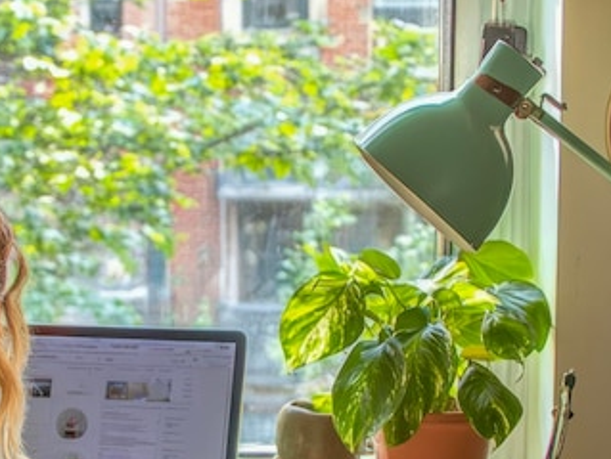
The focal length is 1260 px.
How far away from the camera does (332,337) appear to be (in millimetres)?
1631

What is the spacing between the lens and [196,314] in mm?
2015

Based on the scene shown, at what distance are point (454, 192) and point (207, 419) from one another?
479 mm

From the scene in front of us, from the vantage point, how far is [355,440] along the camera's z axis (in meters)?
1.50

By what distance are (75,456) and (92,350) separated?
141 millimetres

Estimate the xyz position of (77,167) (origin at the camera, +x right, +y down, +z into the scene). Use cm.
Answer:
(-40, -11, 217)

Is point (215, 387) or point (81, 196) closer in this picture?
point (215, 387)

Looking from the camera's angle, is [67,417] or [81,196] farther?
[81,196]

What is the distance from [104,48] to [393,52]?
0.49m

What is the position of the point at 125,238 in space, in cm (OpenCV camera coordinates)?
(-30, 1, 208)

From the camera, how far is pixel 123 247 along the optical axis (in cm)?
207

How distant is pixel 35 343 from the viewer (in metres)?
1.66

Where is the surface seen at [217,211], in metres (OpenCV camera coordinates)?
(-0.14, -0.03, 2.04)

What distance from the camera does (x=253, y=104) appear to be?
208 centimetres

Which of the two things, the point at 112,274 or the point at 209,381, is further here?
the point at 112,274

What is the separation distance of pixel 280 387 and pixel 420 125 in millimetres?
746

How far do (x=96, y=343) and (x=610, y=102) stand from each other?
0.74 metres

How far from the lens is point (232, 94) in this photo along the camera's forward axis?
2.10 m

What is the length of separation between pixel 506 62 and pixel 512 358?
15.0 inches

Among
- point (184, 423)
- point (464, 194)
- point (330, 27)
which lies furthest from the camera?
point (330, 27)

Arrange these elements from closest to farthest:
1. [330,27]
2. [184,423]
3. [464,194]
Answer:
[464,194] < [184,423] < [330,27]

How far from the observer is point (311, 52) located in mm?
2060

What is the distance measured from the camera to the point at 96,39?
2.14m
